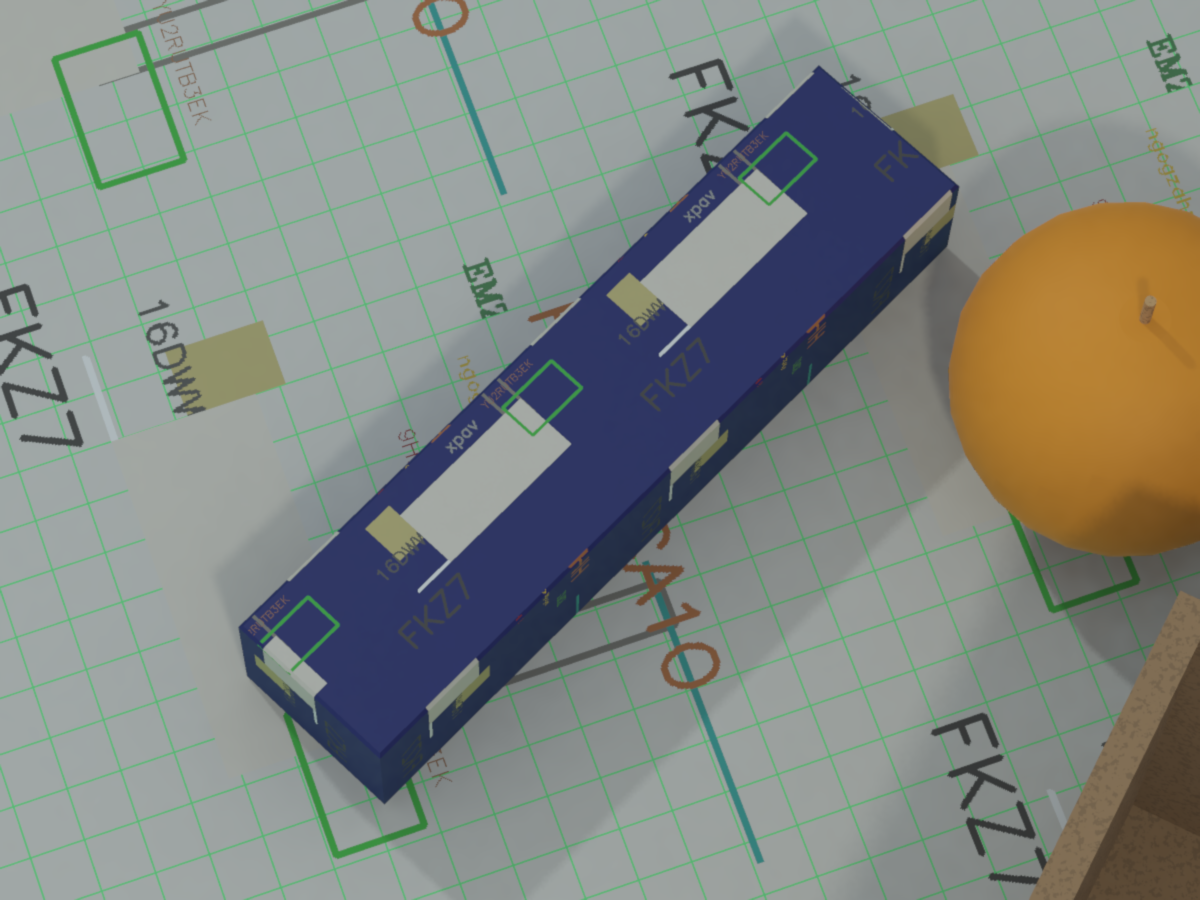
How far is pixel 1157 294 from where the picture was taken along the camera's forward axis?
1.07 m

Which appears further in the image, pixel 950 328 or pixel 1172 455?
pixel 950 328

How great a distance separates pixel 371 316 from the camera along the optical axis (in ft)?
3.74

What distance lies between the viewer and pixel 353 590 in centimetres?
107.8

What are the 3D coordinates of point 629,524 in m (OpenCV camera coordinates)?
(0.006, 0.016, 1.094)

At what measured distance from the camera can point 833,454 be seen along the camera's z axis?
1129mm

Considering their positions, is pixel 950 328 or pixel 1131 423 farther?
pixel 950 328

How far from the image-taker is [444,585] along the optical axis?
3.539 ft

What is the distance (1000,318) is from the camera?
1077 mm

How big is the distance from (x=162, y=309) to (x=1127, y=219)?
0.22m

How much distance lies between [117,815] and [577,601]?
112mm

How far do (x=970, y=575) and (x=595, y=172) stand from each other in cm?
12.9

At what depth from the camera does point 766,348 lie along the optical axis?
3.605ft

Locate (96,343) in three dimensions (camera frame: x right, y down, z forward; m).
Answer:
(-0.115, -0.024, 1.136)

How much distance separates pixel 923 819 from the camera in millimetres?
1100

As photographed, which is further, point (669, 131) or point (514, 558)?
point (669, 131)

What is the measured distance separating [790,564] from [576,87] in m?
0.13

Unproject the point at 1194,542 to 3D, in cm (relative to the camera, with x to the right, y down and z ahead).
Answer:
(13.0, 2.0, 109.4)

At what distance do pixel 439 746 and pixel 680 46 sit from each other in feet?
0.59

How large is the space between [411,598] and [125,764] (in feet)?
0.26

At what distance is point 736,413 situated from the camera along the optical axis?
1.10 m
